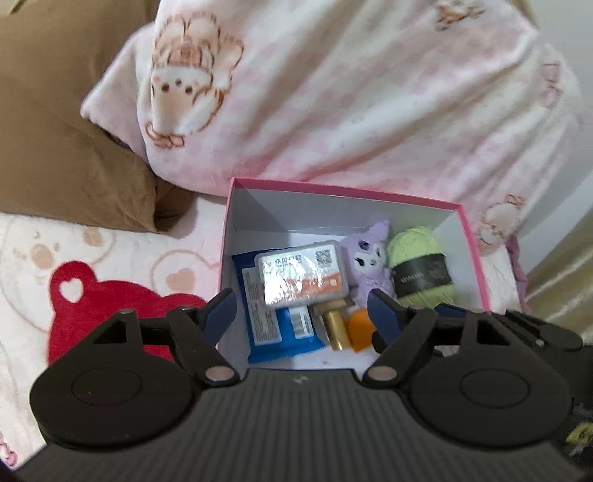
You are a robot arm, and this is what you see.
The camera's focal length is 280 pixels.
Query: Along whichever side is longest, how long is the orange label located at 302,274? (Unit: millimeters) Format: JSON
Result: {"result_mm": 87}
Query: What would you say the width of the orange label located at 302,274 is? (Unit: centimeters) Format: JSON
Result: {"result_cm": 6.0}
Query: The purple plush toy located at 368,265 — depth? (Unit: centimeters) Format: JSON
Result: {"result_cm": 31.4}
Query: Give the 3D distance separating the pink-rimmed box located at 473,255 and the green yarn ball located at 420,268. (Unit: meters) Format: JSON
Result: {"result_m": 0.070}
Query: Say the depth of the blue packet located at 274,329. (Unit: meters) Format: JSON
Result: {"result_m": 0.284}
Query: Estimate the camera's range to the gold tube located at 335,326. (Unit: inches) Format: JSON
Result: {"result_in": 11.5}
